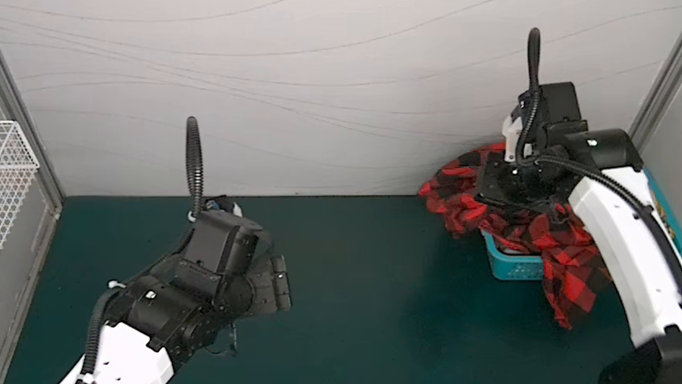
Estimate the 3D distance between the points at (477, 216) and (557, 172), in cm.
25.4
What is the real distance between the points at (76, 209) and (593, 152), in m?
1.020
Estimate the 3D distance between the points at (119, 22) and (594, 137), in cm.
75.2
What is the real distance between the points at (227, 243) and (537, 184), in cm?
36.5
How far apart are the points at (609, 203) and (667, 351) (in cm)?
15.6
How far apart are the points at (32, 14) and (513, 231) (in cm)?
90.1
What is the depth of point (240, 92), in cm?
109.2
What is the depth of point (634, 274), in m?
0.552
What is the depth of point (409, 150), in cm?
122.8
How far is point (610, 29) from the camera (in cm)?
99.6
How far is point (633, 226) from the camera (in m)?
0.571
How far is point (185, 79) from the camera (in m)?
1.066
